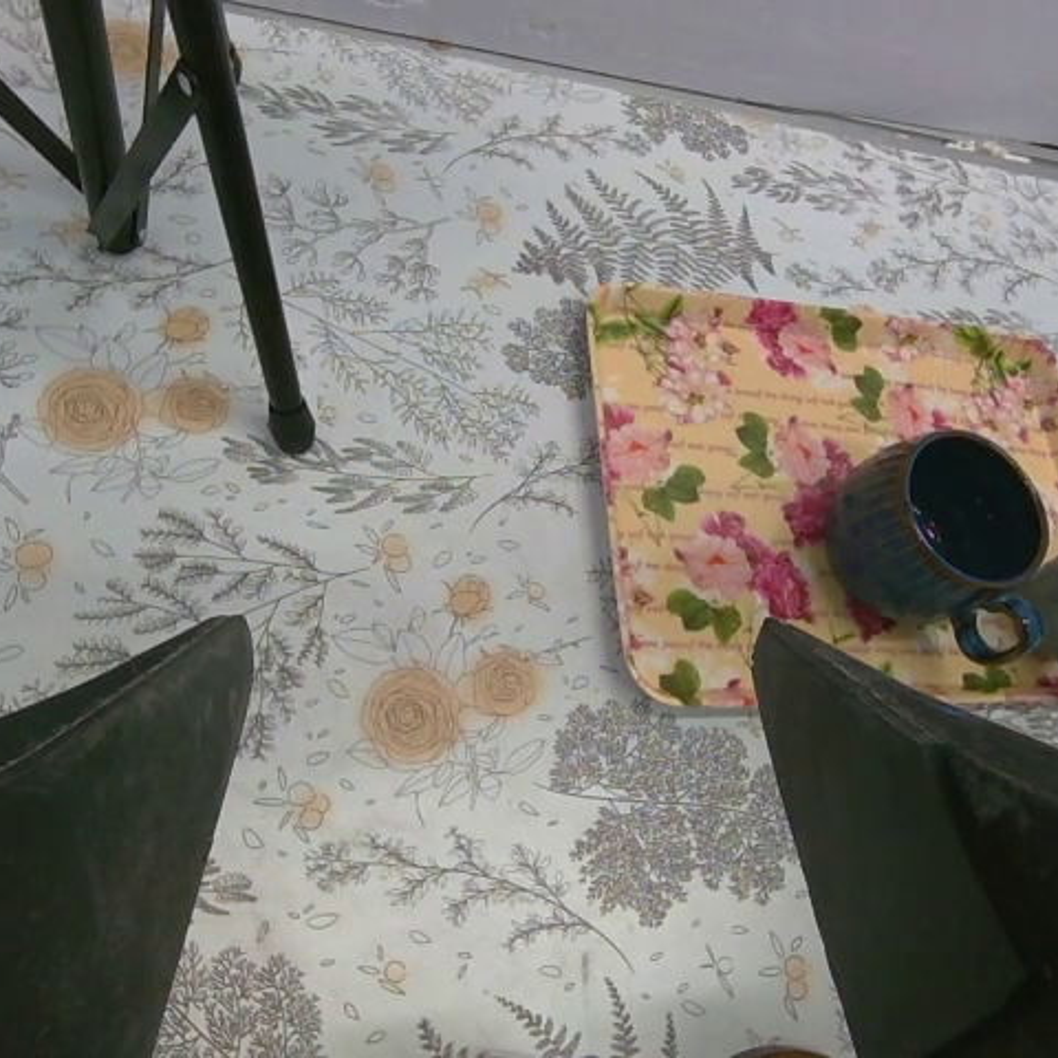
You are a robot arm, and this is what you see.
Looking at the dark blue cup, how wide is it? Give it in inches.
approximately 3.4 in
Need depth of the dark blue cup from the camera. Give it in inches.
approximately 16.1 in
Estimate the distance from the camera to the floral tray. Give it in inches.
approximately 17.4 in
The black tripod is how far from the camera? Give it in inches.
approximately 12.4 in
